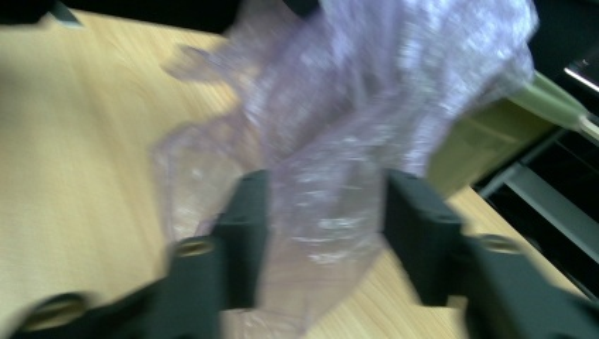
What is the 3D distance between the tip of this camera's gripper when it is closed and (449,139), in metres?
0.12

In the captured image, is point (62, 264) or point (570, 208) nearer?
point (62, 264)

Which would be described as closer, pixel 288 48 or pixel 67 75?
pixel 288 48

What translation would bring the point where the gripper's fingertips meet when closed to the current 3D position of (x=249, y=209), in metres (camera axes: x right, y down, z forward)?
(-0.021, 0.004, -0.035)

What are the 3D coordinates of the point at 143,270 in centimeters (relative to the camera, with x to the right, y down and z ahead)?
(-10.3, 6.7, 20.2)

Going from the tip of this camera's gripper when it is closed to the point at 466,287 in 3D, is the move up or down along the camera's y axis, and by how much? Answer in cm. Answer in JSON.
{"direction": "down", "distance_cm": 2.0}

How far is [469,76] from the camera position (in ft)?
0.48

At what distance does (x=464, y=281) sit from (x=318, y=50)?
0.13 m

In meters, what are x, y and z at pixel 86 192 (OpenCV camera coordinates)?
(-0.156, 0.017, 0.224)

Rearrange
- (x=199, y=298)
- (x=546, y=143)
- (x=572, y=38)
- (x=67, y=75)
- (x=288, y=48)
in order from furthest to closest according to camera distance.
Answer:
(x=546, y=143)
(x=572, y=38)
(x=67, y=75)
(x=288, y=48)
(x=199, y=298)

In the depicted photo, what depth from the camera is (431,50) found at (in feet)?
0.48

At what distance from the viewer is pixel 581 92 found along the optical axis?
1.45m

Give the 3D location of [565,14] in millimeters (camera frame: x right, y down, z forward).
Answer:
(1218, -707, 1396)

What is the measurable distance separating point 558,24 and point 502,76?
1.78m

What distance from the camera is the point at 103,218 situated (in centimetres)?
21.6

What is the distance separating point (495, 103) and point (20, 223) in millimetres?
291

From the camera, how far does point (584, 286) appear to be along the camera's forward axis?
1.77 metres

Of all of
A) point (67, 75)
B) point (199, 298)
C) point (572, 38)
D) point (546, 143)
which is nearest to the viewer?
point (199, 298)

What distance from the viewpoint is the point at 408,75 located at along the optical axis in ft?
0.48

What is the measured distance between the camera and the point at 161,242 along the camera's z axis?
0.728 ft

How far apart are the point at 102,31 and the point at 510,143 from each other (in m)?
0.45

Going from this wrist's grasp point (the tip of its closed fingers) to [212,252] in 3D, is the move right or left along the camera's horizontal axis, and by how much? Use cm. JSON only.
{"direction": "left", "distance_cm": 2.7}

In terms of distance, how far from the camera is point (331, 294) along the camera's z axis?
0.25 meters

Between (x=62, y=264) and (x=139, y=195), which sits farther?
(x=139, y=195)

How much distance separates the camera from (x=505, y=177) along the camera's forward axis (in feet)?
5.76

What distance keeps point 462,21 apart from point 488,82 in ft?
0.10

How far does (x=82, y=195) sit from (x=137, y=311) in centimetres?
20.5
